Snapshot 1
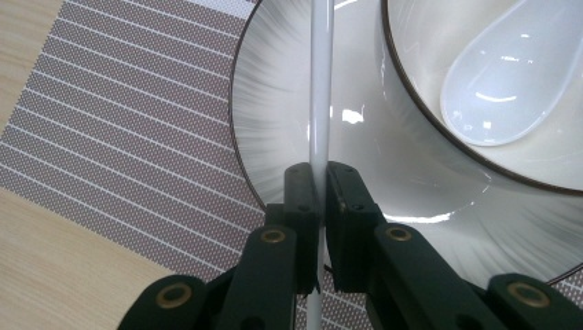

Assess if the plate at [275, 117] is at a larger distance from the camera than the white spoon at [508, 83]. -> Yes.
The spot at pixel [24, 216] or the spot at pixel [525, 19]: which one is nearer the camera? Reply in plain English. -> The spot at pixel [525, 19], it seems.
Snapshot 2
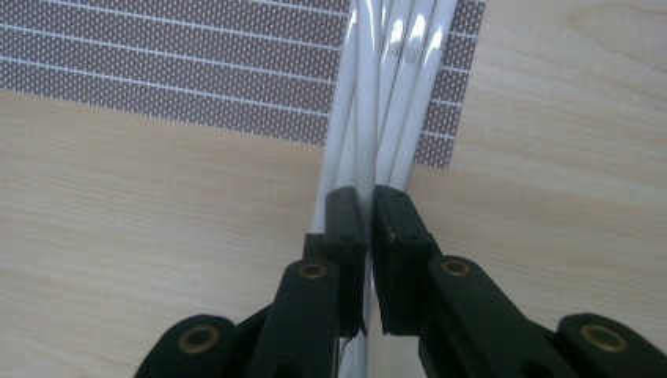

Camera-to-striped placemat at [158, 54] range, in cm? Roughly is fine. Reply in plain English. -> Looks like 14 centimetres.
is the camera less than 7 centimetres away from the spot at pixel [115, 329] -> No.
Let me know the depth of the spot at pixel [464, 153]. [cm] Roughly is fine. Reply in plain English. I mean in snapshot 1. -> Its depth is about 8 centimetres.
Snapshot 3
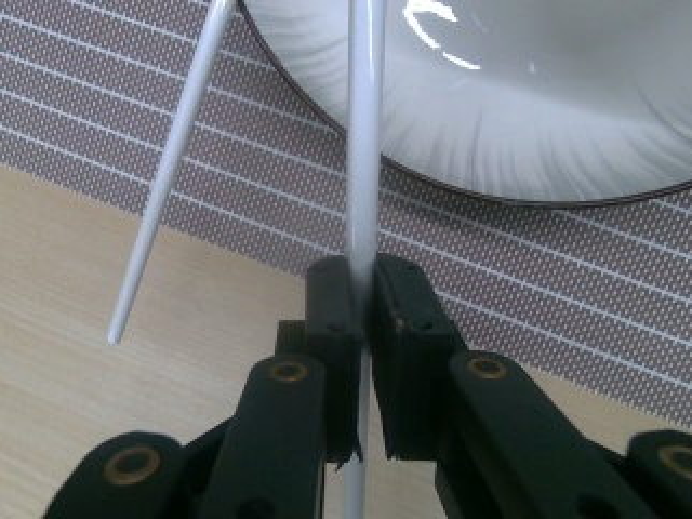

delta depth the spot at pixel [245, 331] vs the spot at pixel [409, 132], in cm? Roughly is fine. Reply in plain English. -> About 3 centimetres.
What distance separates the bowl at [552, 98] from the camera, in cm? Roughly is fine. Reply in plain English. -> About 14 centimetres.
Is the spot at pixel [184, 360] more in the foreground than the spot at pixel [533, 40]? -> No.
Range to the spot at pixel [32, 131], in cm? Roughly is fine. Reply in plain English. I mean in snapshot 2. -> It's roughly 15 centimetres from the lens.
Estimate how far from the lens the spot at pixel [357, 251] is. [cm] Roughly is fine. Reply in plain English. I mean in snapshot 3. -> Somewhere near 9 centimetres.
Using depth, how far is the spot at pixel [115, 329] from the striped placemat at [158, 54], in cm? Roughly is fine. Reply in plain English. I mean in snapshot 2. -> I get 13 centimetres.
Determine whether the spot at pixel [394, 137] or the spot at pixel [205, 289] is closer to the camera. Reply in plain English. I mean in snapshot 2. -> The spot at pixel [394, 137] is closer to the camera.
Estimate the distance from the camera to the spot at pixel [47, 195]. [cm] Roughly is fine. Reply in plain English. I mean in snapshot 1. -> 18 centimetres or so.
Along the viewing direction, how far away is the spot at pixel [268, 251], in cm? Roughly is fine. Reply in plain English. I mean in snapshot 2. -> Roughly 15 centimetres.
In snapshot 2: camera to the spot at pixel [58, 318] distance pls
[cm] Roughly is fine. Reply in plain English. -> The spot at pixel [58, 318] sits about 16 centimetres away.
